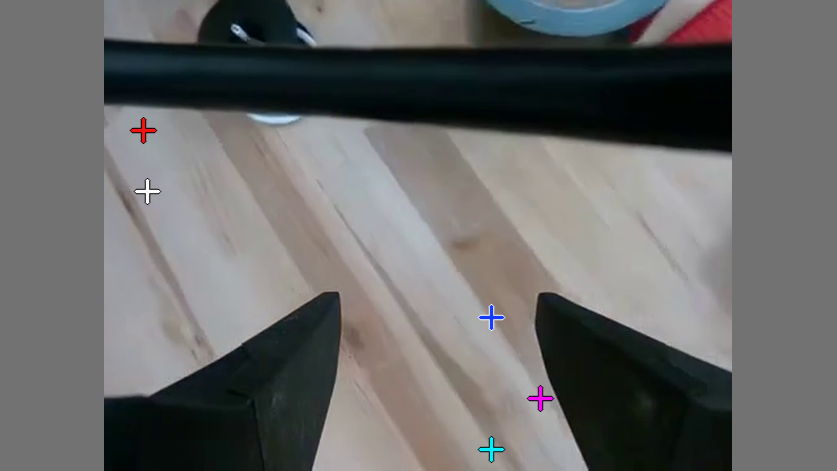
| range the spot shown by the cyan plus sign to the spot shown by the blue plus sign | 8 cm |
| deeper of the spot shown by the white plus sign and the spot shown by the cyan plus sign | The spot shown by the white plus sign |
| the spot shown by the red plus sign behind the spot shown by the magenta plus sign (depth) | 5 cm |
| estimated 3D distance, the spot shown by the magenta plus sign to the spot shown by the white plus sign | 30 cm |
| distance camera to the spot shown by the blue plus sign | 26 cm |
